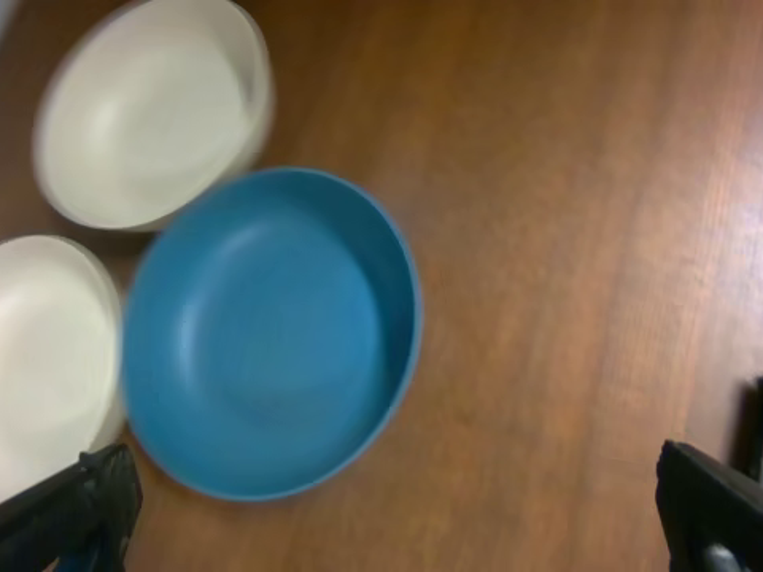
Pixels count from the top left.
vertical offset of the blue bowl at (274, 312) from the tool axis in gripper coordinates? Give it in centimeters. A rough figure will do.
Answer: Down by 9 cm.
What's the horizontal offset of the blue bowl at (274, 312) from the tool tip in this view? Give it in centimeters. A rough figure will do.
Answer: Left by 8 cm.
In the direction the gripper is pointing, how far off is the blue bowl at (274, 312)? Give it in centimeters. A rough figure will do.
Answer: 24 cm.
